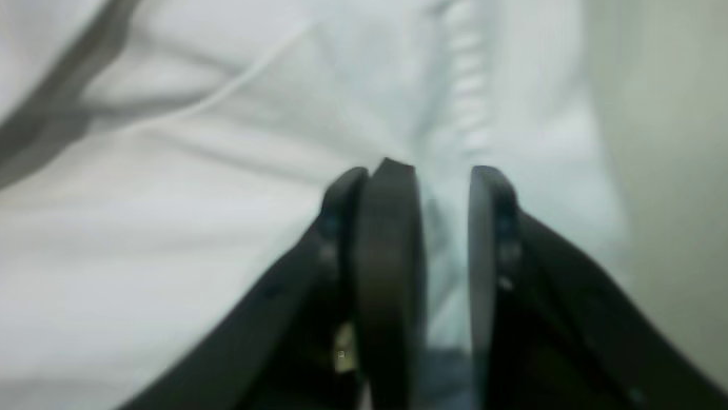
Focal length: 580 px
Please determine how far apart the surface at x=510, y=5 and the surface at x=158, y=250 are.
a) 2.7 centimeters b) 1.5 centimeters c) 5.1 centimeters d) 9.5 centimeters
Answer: d
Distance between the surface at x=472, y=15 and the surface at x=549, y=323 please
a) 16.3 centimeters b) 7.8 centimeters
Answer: b
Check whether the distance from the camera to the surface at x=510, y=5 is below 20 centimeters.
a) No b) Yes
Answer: b
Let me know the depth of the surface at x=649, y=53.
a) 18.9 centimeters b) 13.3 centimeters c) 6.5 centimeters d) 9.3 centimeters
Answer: b
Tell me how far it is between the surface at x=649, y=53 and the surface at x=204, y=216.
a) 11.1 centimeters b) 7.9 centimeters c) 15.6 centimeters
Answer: a
